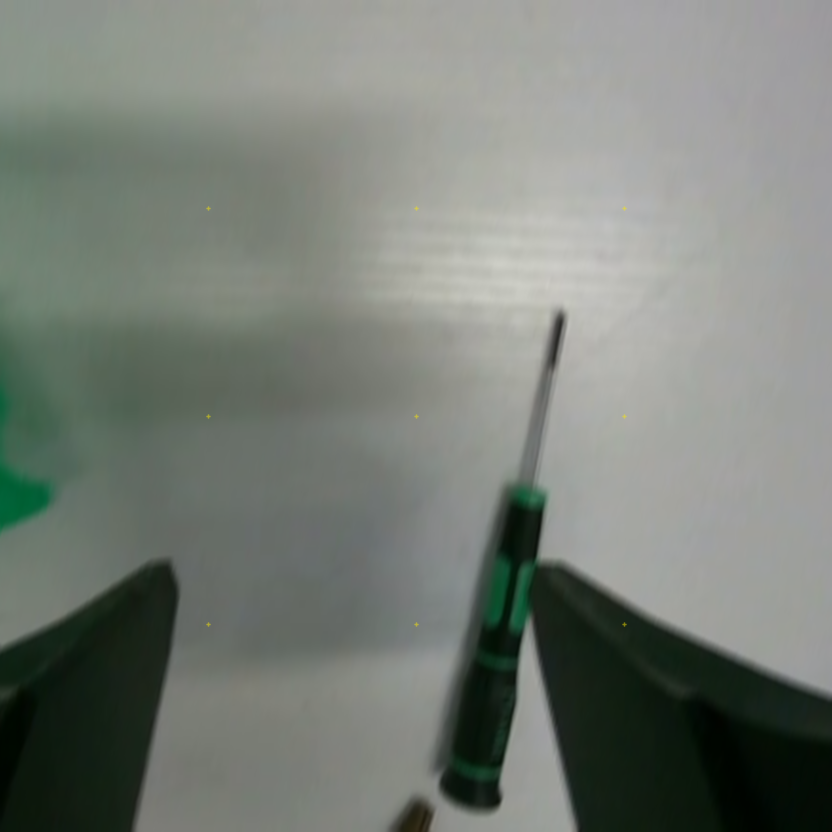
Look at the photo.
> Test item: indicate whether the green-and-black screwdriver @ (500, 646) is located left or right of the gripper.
Right.
